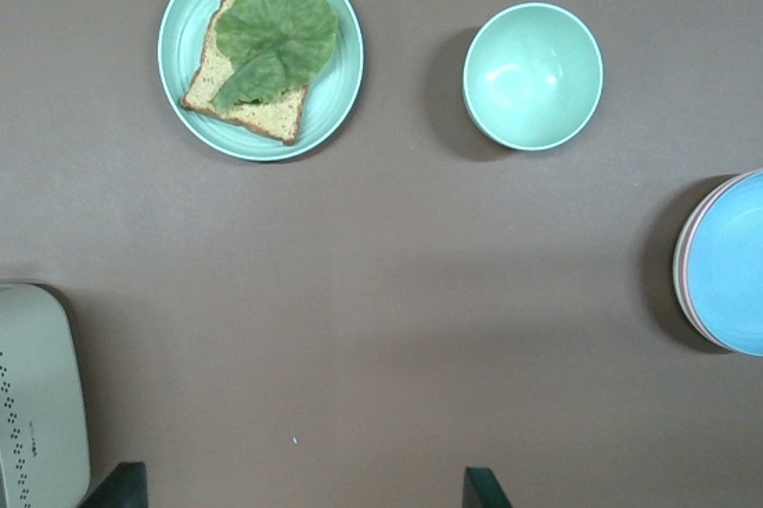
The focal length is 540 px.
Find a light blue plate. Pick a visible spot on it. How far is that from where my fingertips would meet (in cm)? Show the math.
Where the fingertips would meet: at (305, 496), depth ≈ 16.4 cm
Light blue plate: at (194, 3), depth ≈ 52.7 cm
Forward = object depth - fingertip depth = 52.7 - 16.4 = 36.3 cm
Right of the fingertips ≈ -13.3 cm
Down from the fingertips ≈ -35.0 cm
Straight-line distance = √(forward² + right² + down²) = √(36.3² + (-13.3)² + (-35.0)²) = 52.1 cm
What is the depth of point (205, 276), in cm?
56.8
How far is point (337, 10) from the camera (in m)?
0.53
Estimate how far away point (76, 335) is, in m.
0.57
